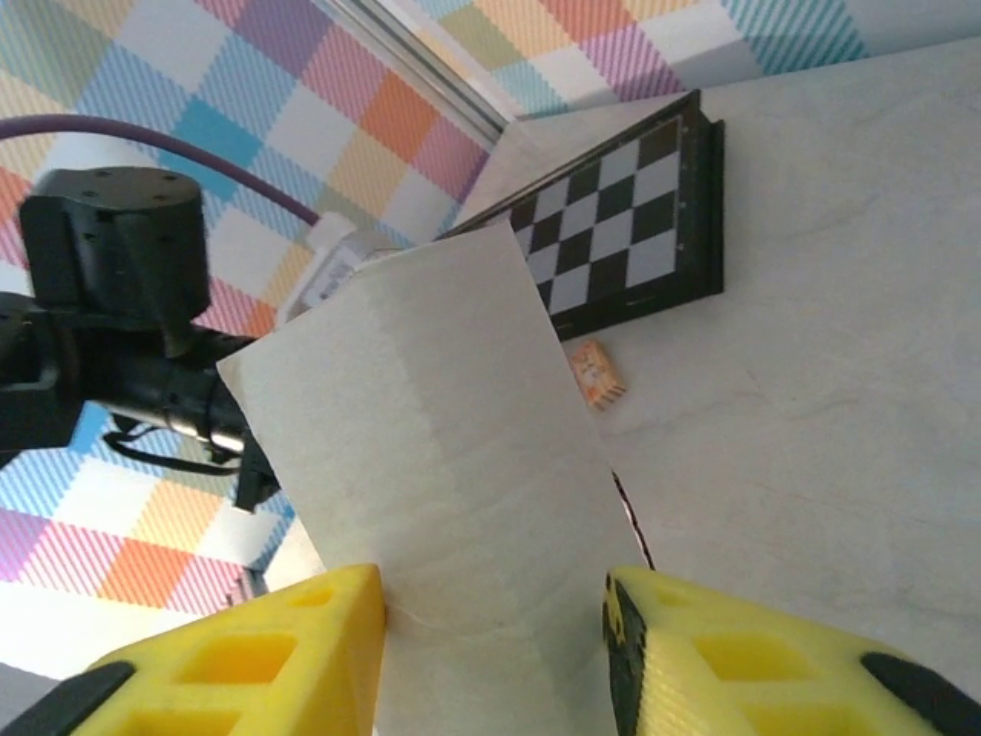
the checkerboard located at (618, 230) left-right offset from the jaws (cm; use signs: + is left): -10.8
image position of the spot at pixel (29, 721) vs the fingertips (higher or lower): lower
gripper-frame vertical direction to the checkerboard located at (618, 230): down
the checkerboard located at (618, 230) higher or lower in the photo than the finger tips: higher
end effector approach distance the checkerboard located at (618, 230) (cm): 42.9
